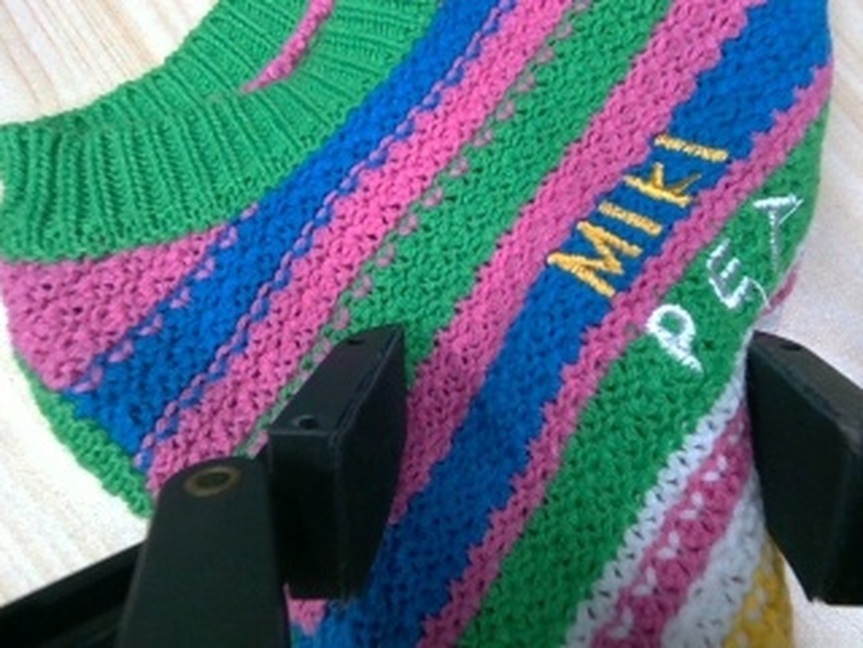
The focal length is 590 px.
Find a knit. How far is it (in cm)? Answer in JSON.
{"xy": [508, 174], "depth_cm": 9.3}
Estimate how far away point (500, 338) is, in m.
0.09
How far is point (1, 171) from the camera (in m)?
0.10
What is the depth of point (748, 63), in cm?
9.1
